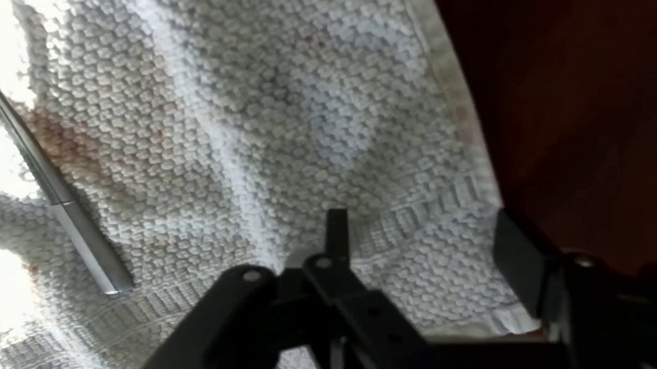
I need to know: is the white towel at (248, 144) over 30 cm from the camera? True or false? false
Straight-line distance, the white towel at (248, 144) to the surface at (76, 309) in centimeters? 11.8
Need the closer of the surface at (617, 26) and the surface at (0, 286) to the camera. surface at (617, 26)
What is the distance between the camera and the surface at (71, 312) in centimeters? 20.7
Under 8 cm from the camera, the surface at (498, 210)? True or false? false
Out of the surface at (67, 0) and the surface at (76, 309), which is closer in? surface at (67, 0)
